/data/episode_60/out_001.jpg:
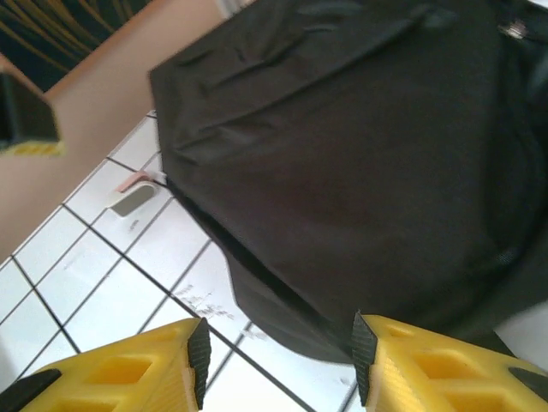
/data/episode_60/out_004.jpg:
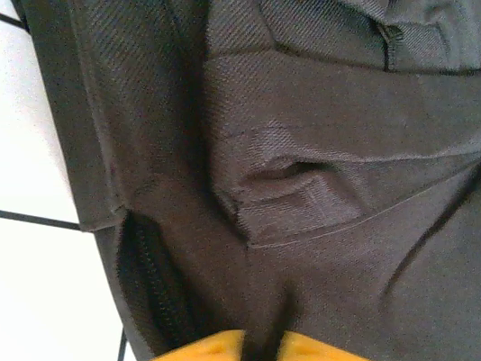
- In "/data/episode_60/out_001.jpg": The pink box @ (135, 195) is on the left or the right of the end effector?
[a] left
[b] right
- a
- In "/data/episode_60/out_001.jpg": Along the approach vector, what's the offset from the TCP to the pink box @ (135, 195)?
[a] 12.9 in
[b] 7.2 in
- a
